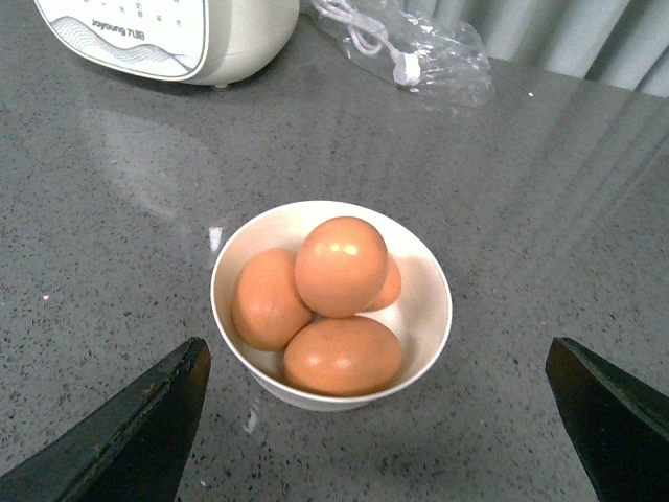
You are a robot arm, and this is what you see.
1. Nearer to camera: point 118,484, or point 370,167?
Point 118,484.
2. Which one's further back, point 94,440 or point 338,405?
Point 338,405.
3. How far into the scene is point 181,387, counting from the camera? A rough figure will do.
87 millimeters.
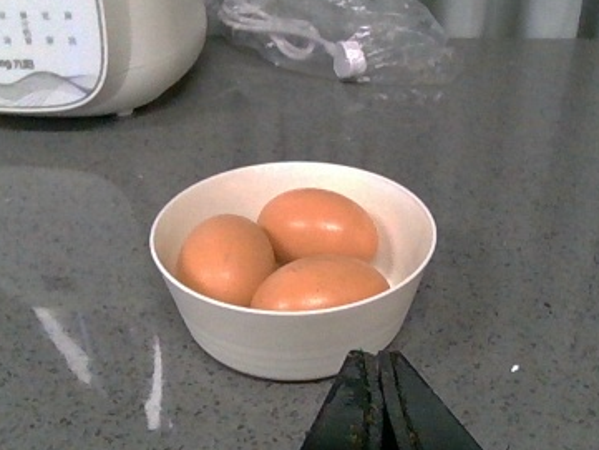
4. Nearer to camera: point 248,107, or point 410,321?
Point 410,321.
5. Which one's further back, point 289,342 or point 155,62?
Point 155,62.
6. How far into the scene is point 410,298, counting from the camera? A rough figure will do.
260 millimeters.
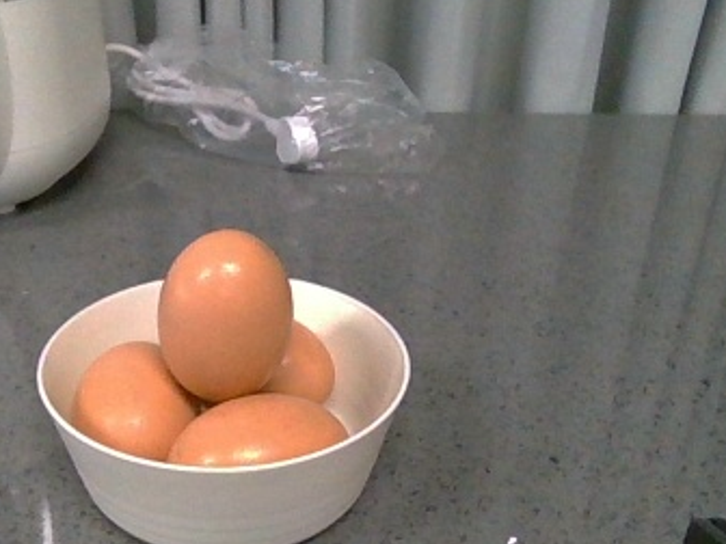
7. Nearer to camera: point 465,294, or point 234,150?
Point 465,294.
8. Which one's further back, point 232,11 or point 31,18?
Point 232,11.
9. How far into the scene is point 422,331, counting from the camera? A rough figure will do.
398 millimeters.
